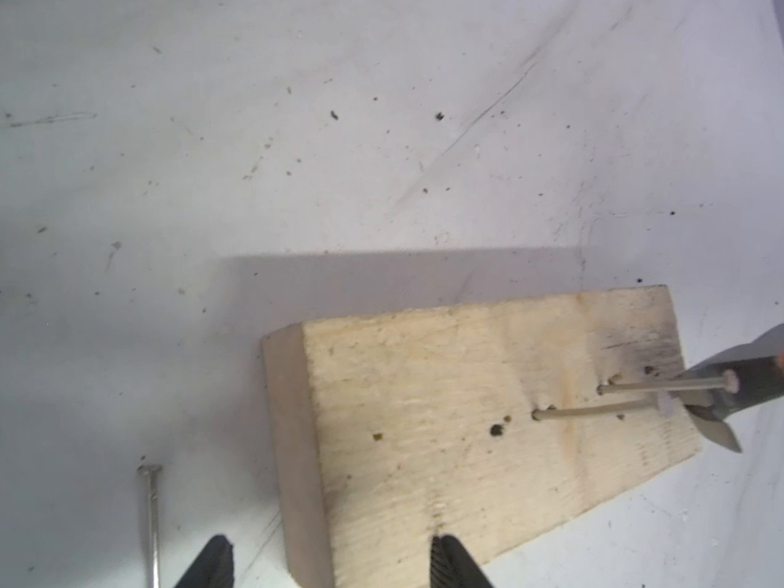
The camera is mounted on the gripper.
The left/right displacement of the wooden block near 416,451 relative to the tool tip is 2.4 centimeters right.
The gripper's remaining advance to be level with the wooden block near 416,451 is 3.5 centimeters.
